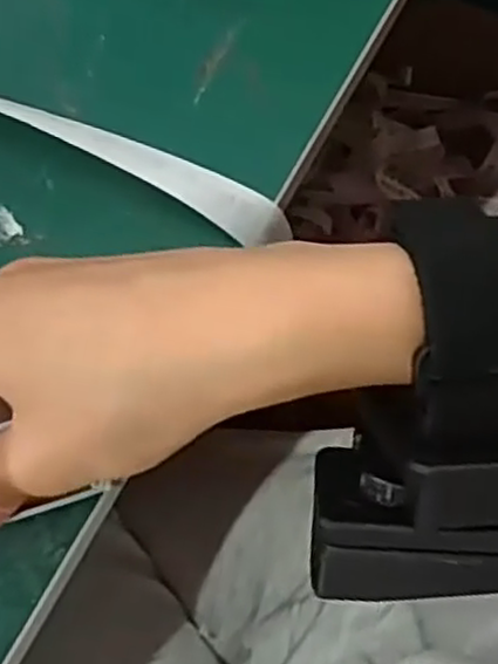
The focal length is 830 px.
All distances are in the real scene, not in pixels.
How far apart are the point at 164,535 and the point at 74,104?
26.8 centimetres

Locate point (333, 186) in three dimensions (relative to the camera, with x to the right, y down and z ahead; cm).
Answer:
(7.7, -13.3, 74.5)

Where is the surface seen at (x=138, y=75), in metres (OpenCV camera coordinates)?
(-0.040, -0.095, 0.300)

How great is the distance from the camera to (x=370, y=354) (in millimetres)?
179

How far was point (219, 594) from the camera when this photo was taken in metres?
0.45

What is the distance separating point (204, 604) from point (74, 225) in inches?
9.78

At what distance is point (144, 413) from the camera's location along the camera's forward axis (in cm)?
18.7

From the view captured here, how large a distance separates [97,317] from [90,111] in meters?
0.14

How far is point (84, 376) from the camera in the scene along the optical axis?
0.19 meters

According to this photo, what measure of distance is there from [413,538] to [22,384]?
3.70 inches

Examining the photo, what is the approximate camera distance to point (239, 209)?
0.936 feet

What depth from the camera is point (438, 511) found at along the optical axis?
0.18m

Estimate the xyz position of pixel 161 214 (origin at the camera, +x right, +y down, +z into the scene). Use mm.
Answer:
(-30, -41, 285)

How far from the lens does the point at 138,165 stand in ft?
0.93

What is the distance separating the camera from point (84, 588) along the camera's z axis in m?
0.43

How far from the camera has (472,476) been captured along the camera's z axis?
177mm
